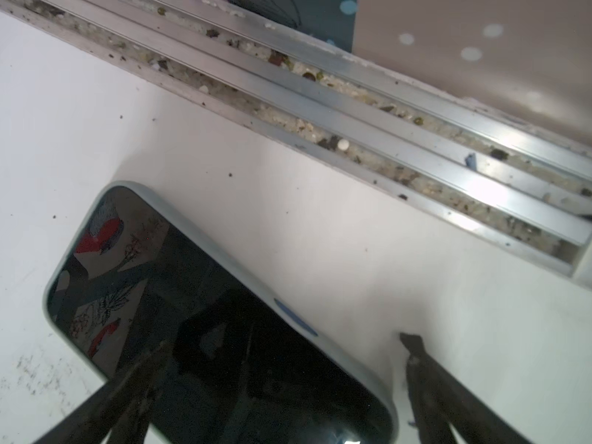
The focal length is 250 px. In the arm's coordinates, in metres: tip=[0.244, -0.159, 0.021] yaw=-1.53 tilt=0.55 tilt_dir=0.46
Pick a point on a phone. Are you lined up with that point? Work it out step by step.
Phone: pixel (262, 381)
Going straight down, the gripper lands at: (280, 357)
Error right in the picture ≈ -0.007 m
Error up in the picture ≈ -0.010 m
Picture right, in the arm's axes = (cos(yaw), sin(yaw)) = (cos(-1.53), sin(-1.53)) = (0.041, -0.999)
Picture up, in the arm's axes = (-sin(yaw), cos(yaw)) = (0.999, 0.041)
Move = error right × picture right + error up × picture up = -0.007 × (0.041, -0.999) + (-0.010) × (0.999, 0.041) = (-0.010, 0.007) m
New position = tip + move = (0.244, -0.159) + (-0.010, 0.007) = (0.234, -0.152) m
Length of the move = √((-0.010)² + 0.007²) = 0.012 m
Lined up (within 0.02 m)? 0.012 < 0.02, so yes
